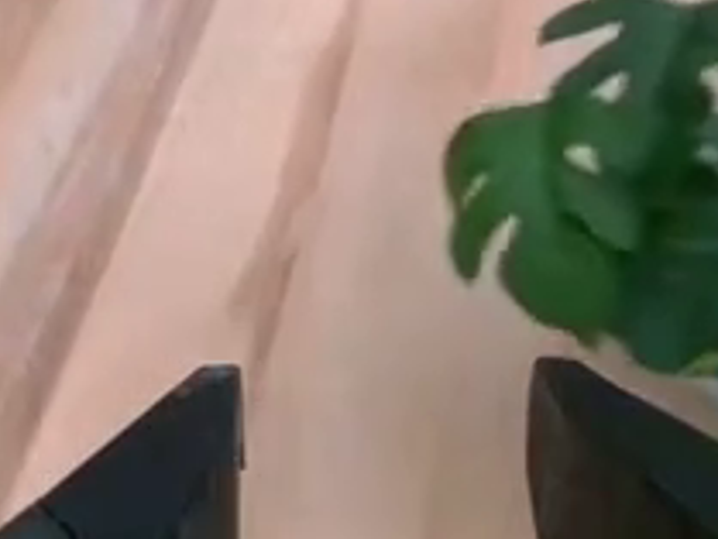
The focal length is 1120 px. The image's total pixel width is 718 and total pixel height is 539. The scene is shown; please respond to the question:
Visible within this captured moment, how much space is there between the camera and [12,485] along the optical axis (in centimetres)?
25.3

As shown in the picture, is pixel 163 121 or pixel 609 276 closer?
pixel 609 276

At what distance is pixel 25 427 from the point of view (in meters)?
0.262

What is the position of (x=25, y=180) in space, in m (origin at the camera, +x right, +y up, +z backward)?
(-0.092, 0.025, -0.301)

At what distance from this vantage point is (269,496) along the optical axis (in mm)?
269

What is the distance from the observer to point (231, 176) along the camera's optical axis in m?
0.322

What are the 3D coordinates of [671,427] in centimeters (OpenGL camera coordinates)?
(2.5, -1.3, -9.3)

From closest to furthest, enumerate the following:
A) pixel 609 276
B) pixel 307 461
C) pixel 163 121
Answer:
pixel 609 276 → pixel 307 461 → pixel 163 121

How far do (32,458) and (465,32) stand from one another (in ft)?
0.693

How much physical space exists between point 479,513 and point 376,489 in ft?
0.087

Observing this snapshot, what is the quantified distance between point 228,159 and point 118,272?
0.053 metres

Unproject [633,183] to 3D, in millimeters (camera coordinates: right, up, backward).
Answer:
(58, 18, -242)

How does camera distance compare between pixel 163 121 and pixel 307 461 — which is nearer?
pixel 307 461

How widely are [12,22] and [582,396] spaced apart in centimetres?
27.8

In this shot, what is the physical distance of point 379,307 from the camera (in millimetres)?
310

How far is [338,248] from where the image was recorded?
0.317 meters

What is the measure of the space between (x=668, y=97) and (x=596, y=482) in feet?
0.567

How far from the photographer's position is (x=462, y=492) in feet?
0.933

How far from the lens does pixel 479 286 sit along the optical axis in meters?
0.323

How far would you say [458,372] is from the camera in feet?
0.998

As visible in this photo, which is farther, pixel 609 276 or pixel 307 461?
pixel 307 461

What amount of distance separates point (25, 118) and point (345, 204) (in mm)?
95

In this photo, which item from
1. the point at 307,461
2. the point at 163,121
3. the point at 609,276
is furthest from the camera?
the point at 163,121
